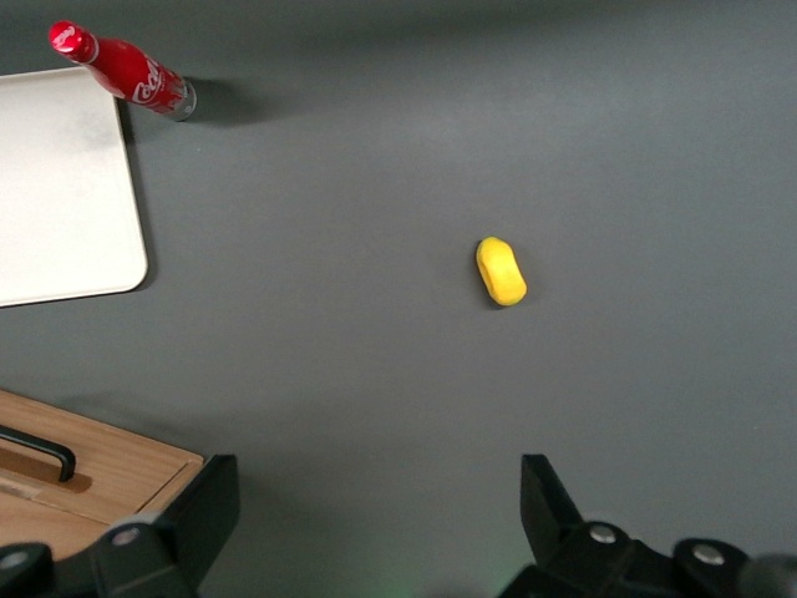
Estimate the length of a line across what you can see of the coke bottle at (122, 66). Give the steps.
True size ≈ 5.0 cm
Edge pixels: (108, 89), (136, 47)
Apparent size = √((136 - 108)² + (89 - 47)²) = 50 px
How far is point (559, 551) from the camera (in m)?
0.09
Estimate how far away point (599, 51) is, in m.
0.57
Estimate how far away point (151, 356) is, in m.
0.61
